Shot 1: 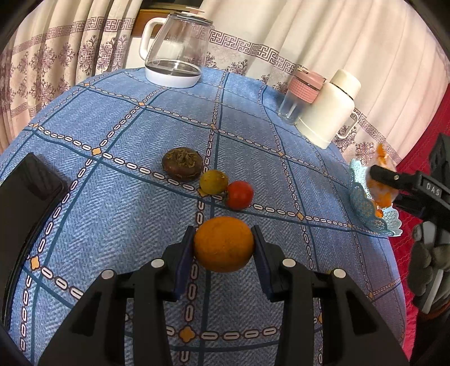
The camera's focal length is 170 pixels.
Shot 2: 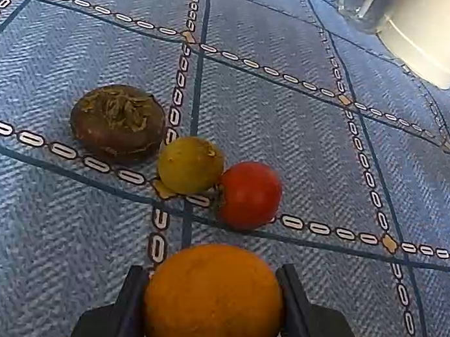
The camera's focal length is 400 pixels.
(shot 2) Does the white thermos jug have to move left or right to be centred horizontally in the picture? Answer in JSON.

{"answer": "left"}

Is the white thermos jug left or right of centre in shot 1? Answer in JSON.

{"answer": "right"}

